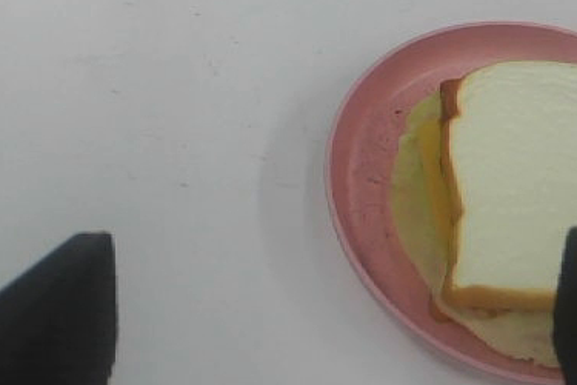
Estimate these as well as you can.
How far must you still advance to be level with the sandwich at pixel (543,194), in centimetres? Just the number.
21.1
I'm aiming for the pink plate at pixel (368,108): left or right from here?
right
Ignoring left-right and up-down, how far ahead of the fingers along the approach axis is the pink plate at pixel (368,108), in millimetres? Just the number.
296
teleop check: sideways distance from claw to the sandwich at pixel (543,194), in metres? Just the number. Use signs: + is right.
0.100
